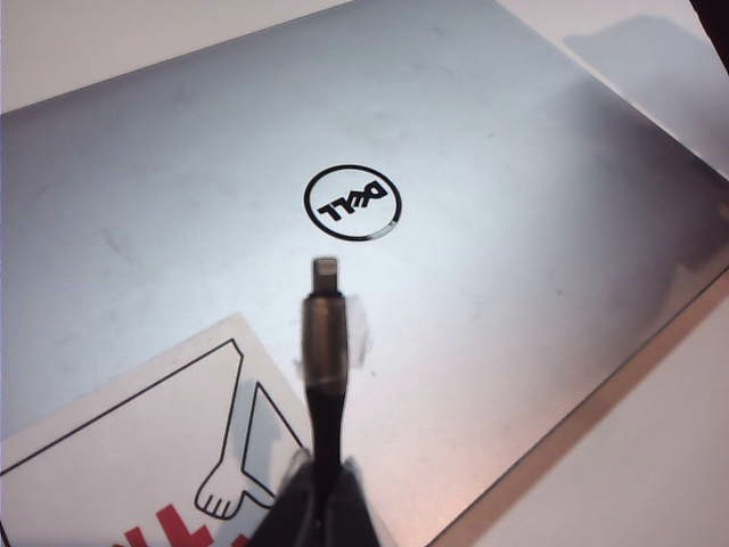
<question>From the camera, how far is pixel column 428, row 105?
a. 389 mm b. 250 mm c. 941 mm d. 605 mm</question>
<answer>b</answer>
<question>is pixel column 419, row 293 closer than 100 mm to the camera
a. No b. Yes</question>
<answer>a</answer>
<question>Compute the depth of pixel column 614, row 248 in camera coordinates.
a. 103 mm b. 217 mm</question>
<answer>b</answer>
<question>Along the camera's depth axis, how much farther is pixel column 116, row 49 than pixel column 359, row 332?
a. 93 mm b. 156 mm</question>
<answer>a</answer>
<question>depth from camera for pixel column 711, row 230
a. 59 mm b. 229 mm c. 30 mm d. 116 mm</question>
<answer>b</answer>
<question>From this vantage point, how far off is pixel column 183, row 131?
a. 148 mm b. 221 mm c. 67 mm d. 99 mm</question>
<answer>b</answer>
